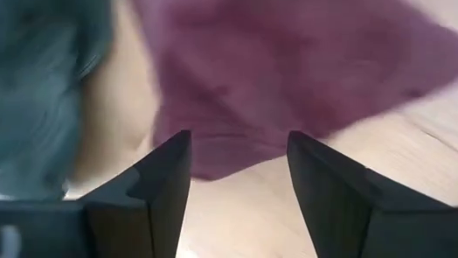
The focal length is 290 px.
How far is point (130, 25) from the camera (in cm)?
21.4
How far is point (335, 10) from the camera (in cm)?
17.7
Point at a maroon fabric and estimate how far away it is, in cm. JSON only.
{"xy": [292, 49], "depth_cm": 18.8}
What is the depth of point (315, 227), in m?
0.089
